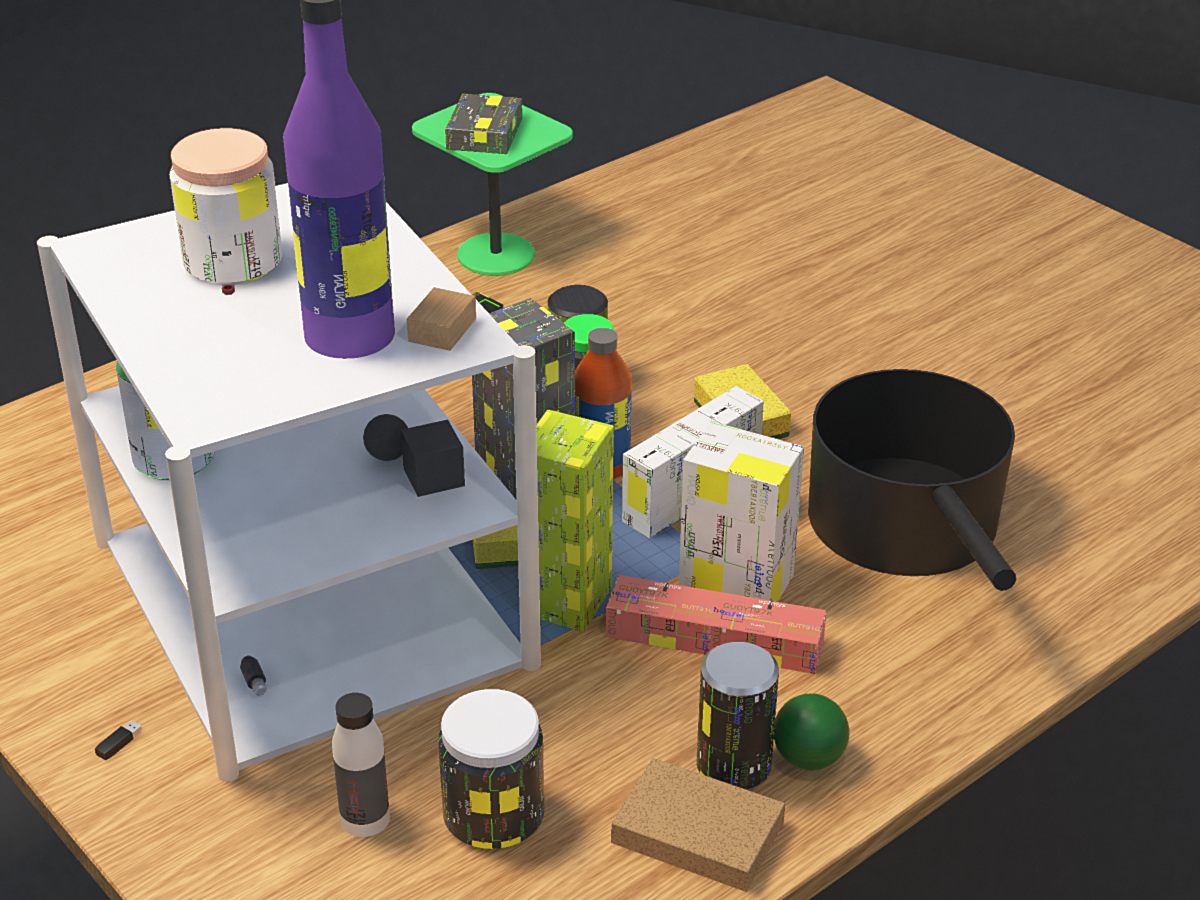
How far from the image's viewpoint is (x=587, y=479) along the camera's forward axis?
173.8 centimetres

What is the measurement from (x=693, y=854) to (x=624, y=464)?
47.1 cm

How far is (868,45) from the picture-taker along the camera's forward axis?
458.0cm

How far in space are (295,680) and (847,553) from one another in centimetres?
55.9

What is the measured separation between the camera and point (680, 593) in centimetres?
182.6

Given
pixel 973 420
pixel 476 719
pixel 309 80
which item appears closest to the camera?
pixel 309 80

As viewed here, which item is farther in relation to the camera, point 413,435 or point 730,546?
point 730,546

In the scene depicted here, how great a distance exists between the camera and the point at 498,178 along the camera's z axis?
7.648 feet

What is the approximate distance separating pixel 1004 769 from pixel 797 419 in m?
0.809

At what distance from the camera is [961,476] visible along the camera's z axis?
203.3 centimetres

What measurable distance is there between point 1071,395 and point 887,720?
0.583 metres

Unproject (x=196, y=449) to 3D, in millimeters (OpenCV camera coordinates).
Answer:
(-312, 0, 1487)

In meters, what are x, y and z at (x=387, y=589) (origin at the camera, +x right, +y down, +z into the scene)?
(-0.207, 0.136, 1.876)

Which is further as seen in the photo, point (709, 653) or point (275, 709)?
point (275, 709)

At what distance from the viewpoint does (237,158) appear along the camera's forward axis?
1628 millimetres

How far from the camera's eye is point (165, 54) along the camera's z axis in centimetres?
452.4

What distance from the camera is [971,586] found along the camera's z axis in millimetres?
1896
